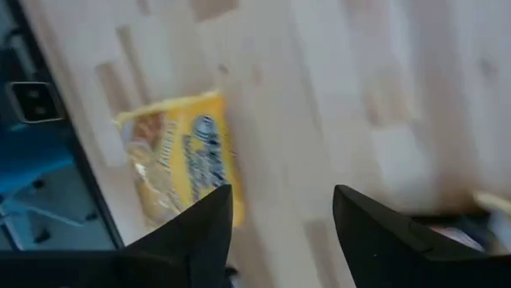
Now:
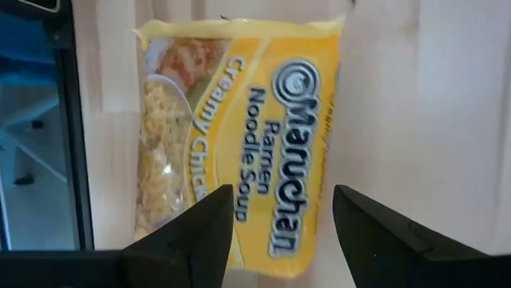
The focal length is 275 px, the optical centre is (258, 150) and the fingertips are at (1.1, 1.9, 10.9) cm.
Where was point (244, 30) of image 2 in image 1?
[170, 105]
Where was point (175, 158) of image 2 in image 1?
[156, 183]
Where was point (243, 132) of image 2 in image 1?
[186, 160]
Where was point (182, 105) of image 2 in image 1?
[151, 155]
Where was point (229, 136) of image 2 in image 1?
[180, 164]
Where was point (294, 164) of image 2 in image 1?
[217, 168]
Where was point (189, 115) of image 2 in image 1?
[156, 159]
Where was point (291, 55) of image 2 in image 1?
[197, 113]
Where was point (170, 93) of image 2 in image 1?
[143, 151]
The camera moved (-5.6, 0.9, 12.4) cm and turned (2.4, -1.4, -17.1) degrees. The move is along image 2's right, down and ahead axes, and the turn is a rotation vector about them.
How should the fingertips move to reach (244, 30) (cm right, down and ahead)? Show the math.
Match in image 1: (170, 105)
Lens distortion: small
Corrected for the turn = (170, 105) rotated by (-2.4, 1.4, 17.1) degrees = (193, 94)
Shift in y = 94 − 30 = 64 px
Pixels from centre = 94 − 150 = -56 px
Depth = (focal length × move down − pixels from centre × move ahead) / shift = (275 × 0.9 − (-56) × 12.4) / 64 = (247.5 − (-694.4)) / 64 = 941.9 / 64 = 14.7 cm
Right of the camera = (x − centre x) × depth / focal length = (244 − 258) × 14.7 / 275 = -0.7 cm
Down from the camera = (y − centre y) × depth / focal length = (30 − 150) × 14.7 / 275 = -6.4 cm
Offset = (right, down, depth) − fingertips = (-0.7, -6.4, 14.7) − (1.1, 1.9, 10.9) = (-1.8, -8.3, 3.8) cm
Would the fingertips close on that exact spot? no
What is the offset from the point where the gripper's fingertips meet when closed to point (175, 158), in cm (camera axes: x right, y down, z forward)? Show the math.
Match in image 1: (156, 183)
Lens distortion: small
Corrected for the turn = (156, 183) rotated by (-2.4, 1.4, 17.1) degrees = (156, 164)
Shift in x = 156 − 175 = -19 px
Pixels from centre = 156 − 258 = -102 px
Depth = (focal length × move right − pixels from centre × move ahead) / shift = (275 × (-5.6) − (-102) × 12.4) / (-19) = (-1540 − (-1264.8)) / (-19) = -275.2 / (-19) = 14.5 cm
Right of the camera = (x − centre x) × depth / focal length = (175 − 258) × 14.5 / 275 = -4.4 cm
Down from the camera = (y − centre y) × depth / focal length = (158 − 150) × 14.5 / 275 = 0.4 cm
Offset = (right, down, depth) − fingertips = (-4.4, 0.4, 14.5) − (1.1, 1.9, 10.9) = (-5.5, -1.5, 3.6) cm
Would the fingertips close on that exact spot? no
